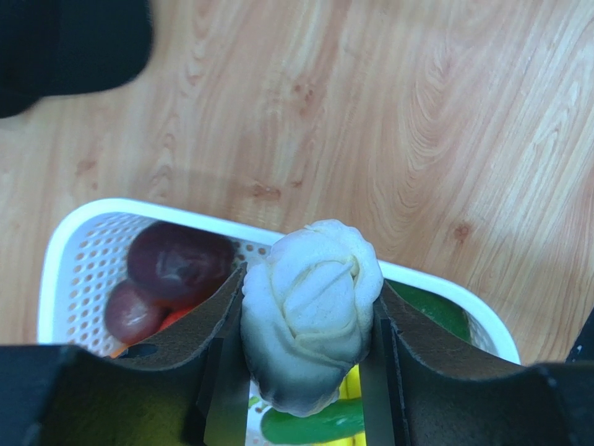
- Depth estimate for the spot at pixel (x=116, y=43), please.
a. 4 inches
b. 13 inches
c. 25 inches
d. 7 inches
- b
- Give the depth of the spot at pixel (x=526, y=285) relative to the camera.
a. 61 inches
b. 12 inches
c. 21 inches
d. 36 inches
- b
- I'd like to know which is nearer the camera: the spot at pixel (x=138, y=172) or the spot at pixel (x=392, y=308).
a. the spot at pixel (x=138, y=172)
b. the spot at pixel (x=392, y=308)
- b
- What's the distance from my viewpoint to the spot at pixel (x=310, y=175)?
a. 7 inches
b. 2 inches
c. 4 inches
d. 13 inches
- d
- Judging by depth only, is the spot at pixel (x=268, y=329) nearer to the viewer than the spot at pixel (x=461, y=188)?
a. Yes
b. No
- a
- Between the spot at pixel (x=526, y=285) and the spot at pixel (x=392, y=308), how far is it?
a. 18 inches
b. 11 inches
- b
